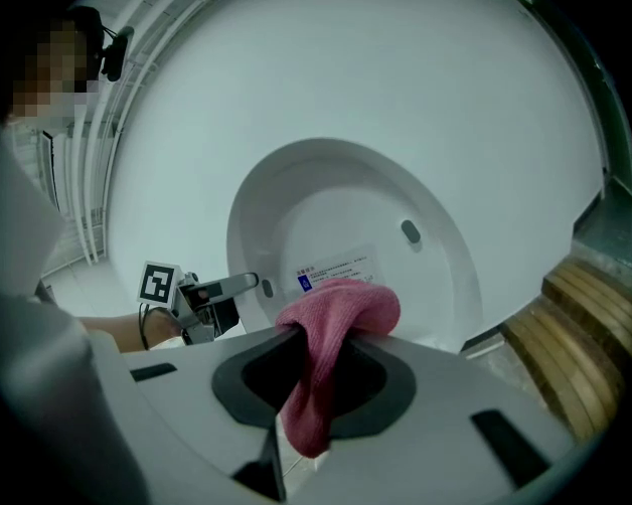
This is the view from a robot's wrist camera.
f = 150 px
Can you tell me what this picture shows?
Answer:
A wrist-style camera view shows a gripper with a piece of fabric in its jaws over a white surface with a round recess, while a person with a blurred face and another gripper device appear on the left.
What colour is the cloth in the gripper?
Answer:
The cloth is pink.
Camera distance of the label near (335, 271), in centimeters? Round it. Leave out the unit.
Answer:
34
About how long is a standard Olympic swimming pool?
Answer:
An Olympic swimming pool is about 50 metres long.
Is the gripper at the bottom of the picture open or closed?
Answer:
It is closed on a piece of cloth.
